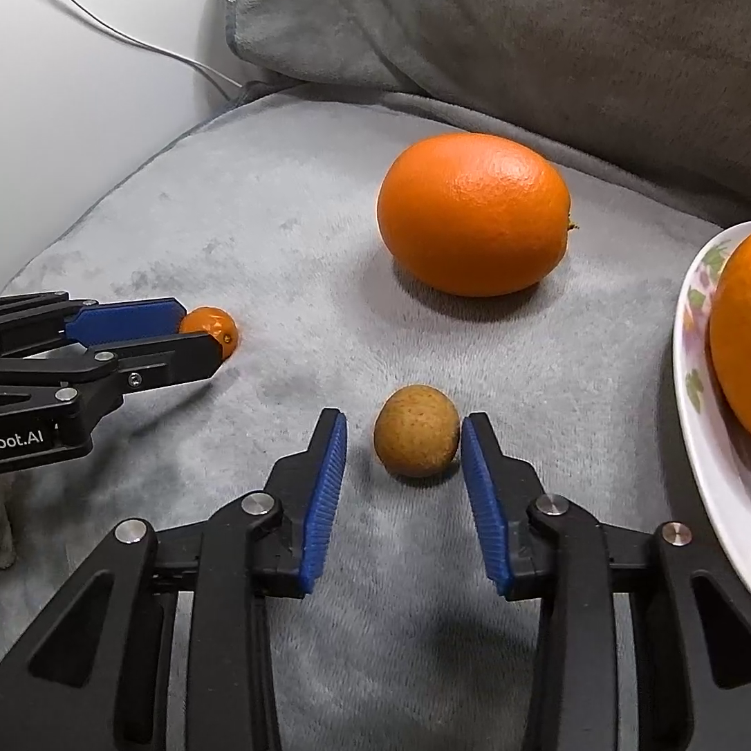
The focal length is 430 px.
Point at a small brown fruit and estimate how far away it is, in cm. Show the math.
Position in the image: (417, 420)
Edges: (416, 385), (416, 478)
Size in the image = 478 − 385 = 93 px
Real size ≈ 2.8 cm
Distance from the camera = focal length × real size ÷ size in the image = 430 × 2.8 ÷ 93 = 12.9 cm
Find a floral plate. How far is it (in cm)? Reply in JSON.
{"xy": [732, 467], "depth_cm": 9.5}
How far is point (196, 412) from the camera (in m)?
0.16
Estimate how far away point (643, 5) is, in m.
0.13
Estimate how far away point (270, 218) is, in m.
0.23
